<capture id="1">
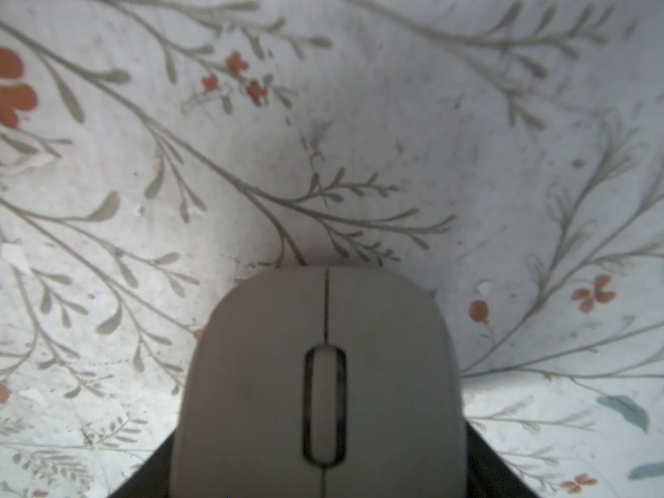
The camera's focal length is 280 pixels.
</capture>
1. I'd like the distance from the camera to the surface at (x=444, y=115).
2.4 inches
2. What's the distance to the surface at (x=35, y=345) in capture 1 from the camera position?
3.4 inches
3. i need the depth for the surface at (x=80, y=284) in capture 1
3.1 inches
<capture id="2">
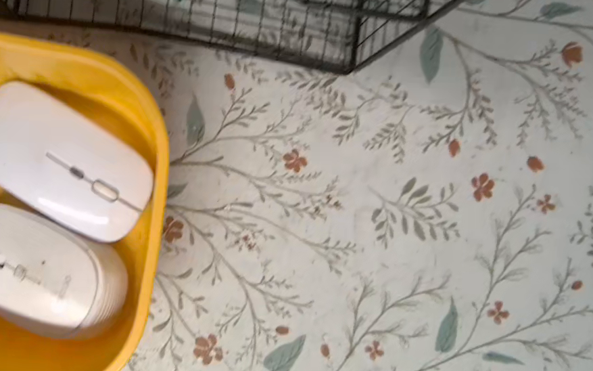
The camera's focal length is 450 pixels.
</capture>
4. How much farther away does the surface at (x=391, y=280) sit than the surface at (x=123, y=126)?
1.8 inches
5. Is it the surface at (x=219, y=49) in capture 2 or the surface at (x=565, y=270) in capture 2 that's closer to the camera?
the surface at (x=219, y=49) in capture 2
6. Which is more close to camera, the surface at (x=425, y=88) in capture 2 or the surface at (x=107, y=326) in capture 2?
the surface at (x=107, y=326) in capture 2
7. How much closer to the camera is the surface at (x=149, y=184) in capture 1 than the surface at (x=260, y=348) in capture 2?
9.1 inches
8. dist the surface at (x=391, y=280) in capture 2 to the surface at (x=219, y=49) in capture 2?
7.2 inches
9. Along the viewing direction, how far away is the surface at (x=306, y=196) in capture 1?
2.7 inches
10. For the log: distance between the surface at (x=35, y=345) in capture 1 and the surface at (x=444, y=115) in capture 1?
5.2 inches
